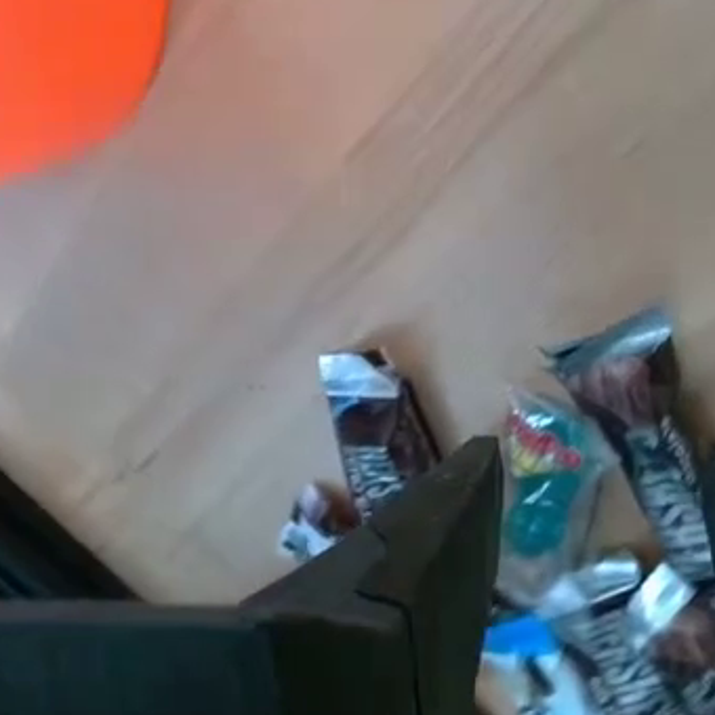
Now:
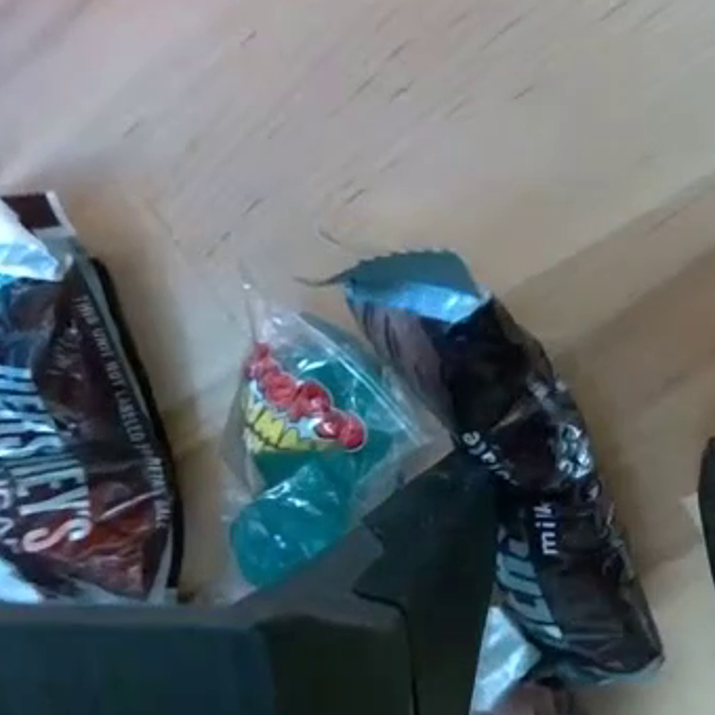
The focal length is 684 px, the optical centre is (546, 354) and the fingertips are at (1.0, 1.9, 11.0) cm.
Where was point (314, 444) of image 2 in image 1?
[552, 469]
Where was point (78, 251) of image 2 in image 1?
[397, 376]
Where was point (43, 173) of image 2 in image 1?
[373, 331]
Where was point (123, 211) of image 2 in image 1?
[418, 344]
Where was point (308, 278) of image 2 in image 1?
[532, 372]
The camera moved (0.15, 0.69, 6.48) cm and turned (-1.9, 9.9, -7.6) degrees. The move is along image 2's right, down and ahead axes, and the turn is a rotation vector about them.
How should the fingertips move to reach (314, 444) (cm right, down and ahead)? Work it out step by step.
In image 1: (552, 469)
Lens distortion: small
With the camera's turn undone = (552, 469) rotated by (1.9, -9.9, 7.6) degrees = (419, 439)
Disparity in x = 419 - 314 = 105 px
Pixels from centre = 419 - 546 = -127 px
Depth = (focal length * move right - pixels from centre * move ahead) / disparity = (684 * 0.15 - (-127) * 6.48) / 105 = (102.6 - (-822.96)) / 105 = 925.56 / 105 = 8.8 cm
Right of the camera = (x - centre x) * depth / focal length = (314 - 546) * 8.8 / 684 = -3.0 cm
Down from the camera = (y - centre y) * depth / focal length = (444 - 354) * 8.8 / 684 = 1.2 cm
From the fingertips = (right, down, depth) - fingertips = (-3.0, 1.2, 8.8) - (1.0, 1.9, 11.0) = (-4.0, -0.7, -2.2) cm
Is that point where the fingertips would close? maybe
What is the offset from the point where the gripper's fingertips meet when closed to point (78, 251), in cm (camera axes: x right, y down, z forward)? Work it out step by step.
In image 1: (397, 376)
Lens distortion: small
With the camera's turn undone = (397, 376) rotated by (1.9, -9.9, 7.6) degrees = (267, 325)
Disparity in x = 267 - 78 = 189 px
Pixels from centre = 267 - 546 = -279 px
Depth = (focal length * move right - pixels from centre * move ahead) / disparity = (684 * 0.15 - (-279) * 6.48) / 189 = (102.6 - (-1807.92)) / 189 = 1910.52 / 189 = 10.1 cm
Right of the camera = (x - centre x) * depth / focal length = (78 - 546) * 10.1 / 684 = -6.9 cm
Down from the camera = (y - centre y) * depth / focal length = (251 - 354) * 10.1 / 684 = -1.5 cm
From the fingertips = (right, down, depth) - fingertips = (-6.9, -1.5, 10.1) - (1.0, 1.9, 11.0) = (-7.9, -3.4, -0.9) cm
Is that point where the fingertips would close? no
